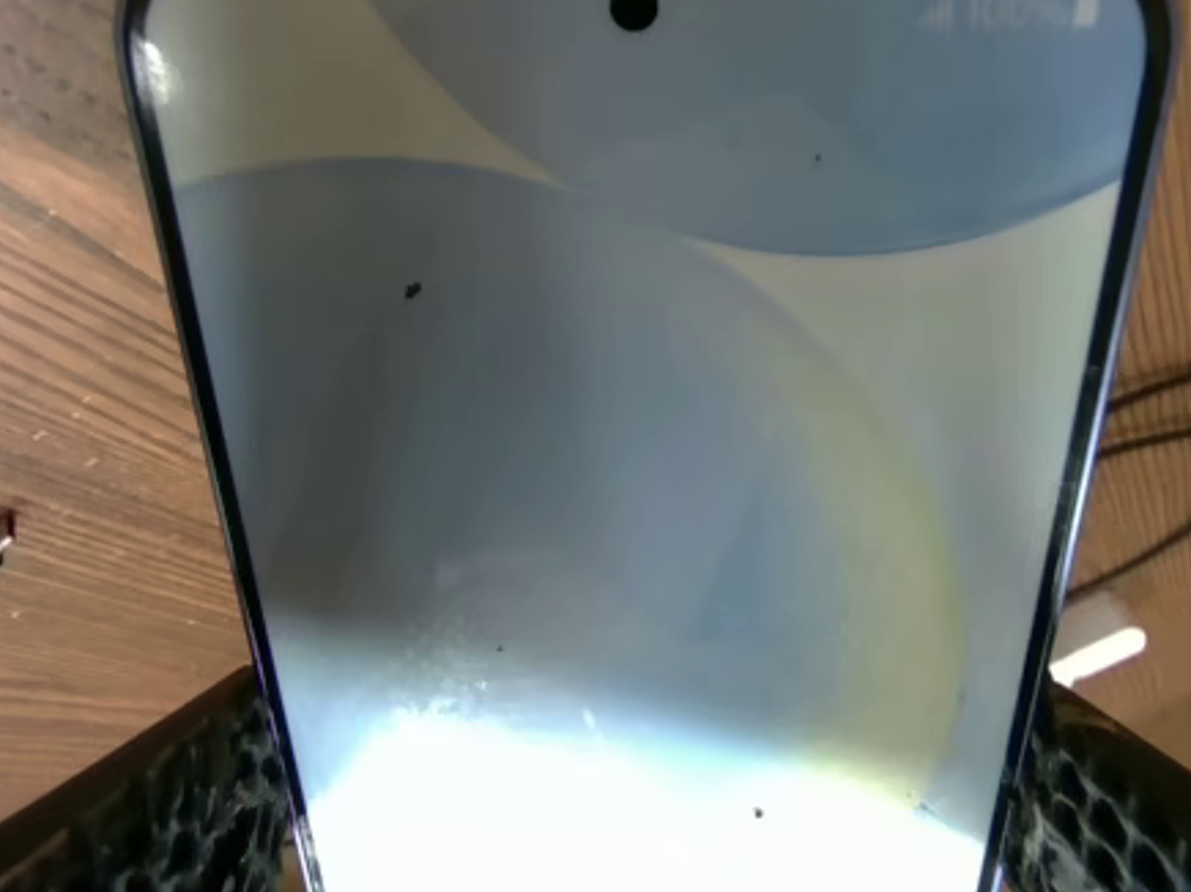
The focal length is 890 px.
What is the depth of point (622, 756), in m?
0.09
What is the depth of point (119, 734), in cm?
29.8
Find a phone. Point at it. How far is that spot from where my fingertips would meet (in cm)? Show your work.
Where the fingertips would meet: pixel (656, 721), depth: about 9.5 cm
Phone: pixel (647, 203), depth: about 6.9 cm
Forward = object depth - fingertip depth = 6.9 - 9.5 = -2.6 cm
Right of the fingertips: about 0.0 cm
Down from the fingertips: about -4.9 cm
Straight-line distance = sqrt(forward^2 + right^2 + down^2) = sqrt((-2.6)^2 + 0.0^2 + (-4.9)^2) = 5.5 cm
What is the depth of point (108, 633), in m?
0.25
